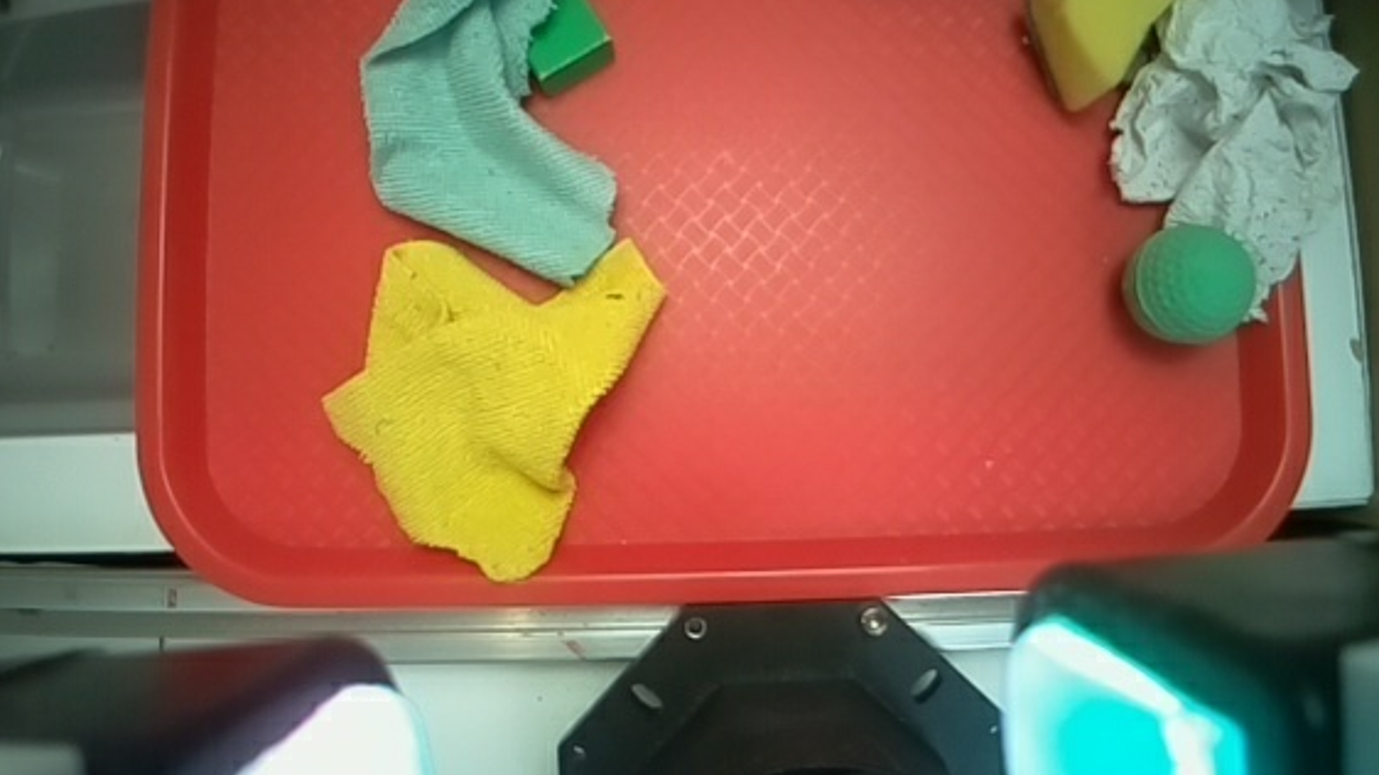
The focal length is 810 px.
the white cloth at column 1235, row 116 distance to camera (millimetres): 274
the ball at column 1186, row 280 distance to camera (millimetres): 263
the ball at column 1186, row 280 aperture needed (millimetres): 42
